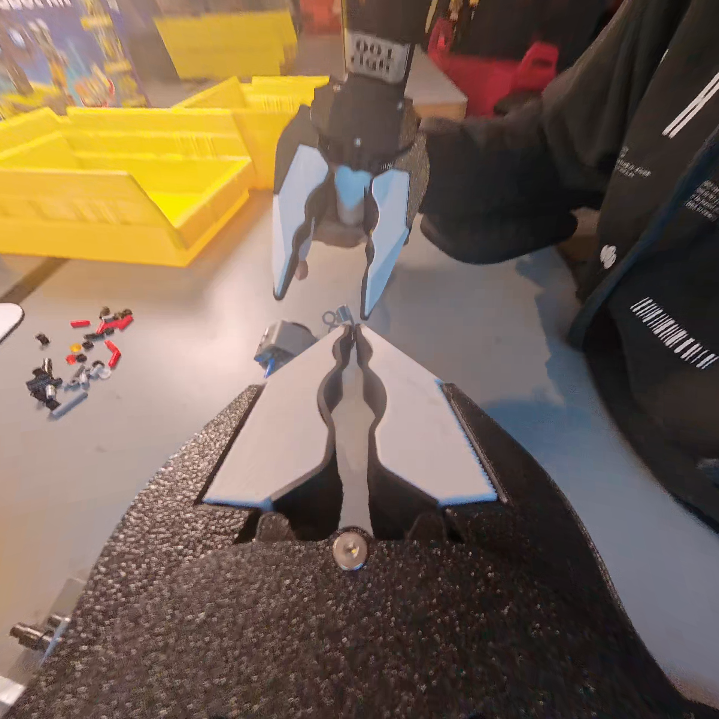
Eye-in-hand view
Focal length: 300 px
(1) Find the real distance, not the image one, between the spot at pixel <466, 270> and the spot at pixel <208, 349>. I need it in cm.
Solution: Around 27.5 centimeters.
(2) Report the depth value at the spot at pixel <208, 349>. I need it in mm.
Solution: Its depth is about 268 millimeters.
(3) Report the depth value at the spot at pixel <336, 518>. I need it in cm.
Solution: 17.9 centimeters, roughly.
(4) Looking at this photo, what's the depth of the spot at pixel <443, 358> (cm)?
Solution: The camera is 25.4 centimeters from the spot at pixel <443, 358>.
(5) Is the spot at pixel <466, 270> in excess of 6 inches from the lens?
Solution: yes
